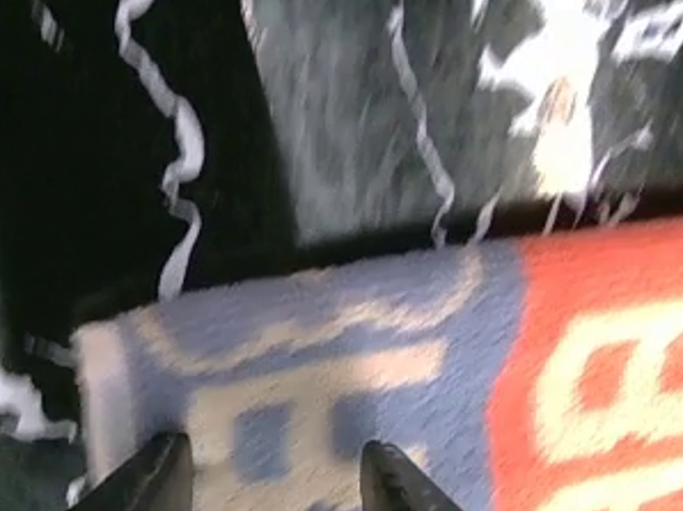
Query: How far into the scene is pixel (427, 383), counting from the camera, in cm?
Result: I'd estimate 15.0cm.
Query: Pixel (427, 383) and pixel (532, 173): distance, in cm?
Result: They're about 3.8cm apart.
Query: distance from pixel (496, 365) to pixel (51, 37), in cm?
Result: 8.6cm or so.
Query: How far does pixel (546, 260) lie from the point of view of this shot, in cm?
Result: Roughly 14.9cm.
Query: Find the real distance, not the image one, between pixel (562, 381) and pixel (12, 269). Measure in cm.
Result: They're about 9.3cm apart.
